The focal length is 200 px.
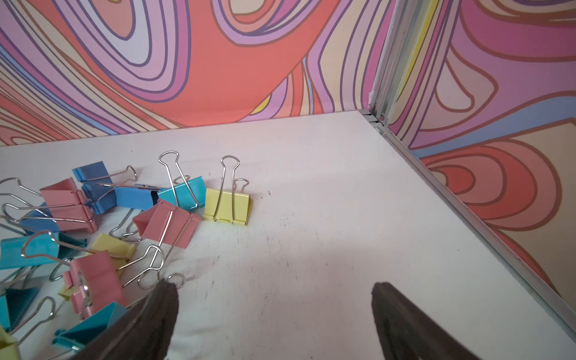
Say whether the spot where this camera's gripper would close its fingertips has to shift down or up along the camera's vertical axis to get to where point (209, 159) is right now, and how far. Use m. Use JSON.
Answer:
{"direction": "up", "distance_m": 0.080}

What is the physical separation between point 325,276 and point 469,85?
0.291 m

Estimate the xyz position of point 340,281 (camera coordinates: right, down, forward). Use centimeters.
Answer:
(5.6, 8.6, 18.3)

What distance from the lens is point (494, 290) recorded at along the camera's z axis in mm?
178

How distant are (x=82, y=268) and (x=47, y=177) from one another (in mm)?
227

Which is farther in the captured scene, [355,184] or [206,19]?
[206,19]

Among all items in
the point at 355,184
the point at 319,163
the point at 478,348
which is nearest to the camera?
the point at 478,348

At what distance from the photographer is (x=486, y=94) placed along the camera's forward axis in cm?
24.2

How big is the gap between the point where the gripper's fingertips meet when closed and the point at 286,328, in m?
0.086

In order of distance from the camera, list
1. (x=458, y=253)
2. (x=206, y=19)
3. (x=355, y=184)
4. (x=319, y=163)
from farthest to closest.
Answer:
(x=206, y=19)
(x=319, y=163)
(x=355, y=184)
(x=458, y=253)

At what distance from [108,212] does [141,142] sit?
0.480 ft

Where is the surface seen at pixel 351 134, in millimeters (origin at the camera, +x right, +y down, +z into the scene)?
(130, -76, 361)

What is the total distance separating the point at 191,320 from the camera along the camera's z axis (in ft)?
0.535

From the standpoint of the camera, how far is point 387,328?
8.4 centimetres

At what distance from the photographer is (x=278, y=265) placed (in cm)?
19.3

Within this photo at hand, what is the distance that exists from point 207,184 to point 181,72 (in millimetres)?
227

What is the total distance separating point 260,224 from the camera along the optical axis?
226 mm

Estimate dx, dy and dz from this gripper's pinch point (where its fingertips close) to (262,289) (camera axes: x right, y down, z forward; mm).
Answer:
(-16, 40, 84)

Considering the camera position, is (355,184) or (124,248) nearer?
(124,248)

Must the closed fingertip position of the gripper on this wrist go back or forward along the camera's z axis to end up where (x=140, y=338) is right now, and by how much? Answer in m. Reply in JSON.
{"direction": "back", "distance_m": 0.024}

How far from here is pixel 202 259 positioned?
19.8 centimetres

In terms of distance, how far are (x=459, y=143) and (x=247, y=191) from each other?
0.298m

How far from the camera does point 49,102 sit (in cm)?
36.2

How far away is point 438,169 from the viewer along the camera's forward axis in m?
0.315

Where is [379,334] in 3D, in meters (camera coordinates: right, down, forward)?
(0.046, 0.066, 0.092)

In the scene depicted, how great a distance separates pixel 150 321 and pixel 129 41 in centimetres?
41.6

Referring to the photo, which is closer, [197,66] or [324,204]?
[324,204]
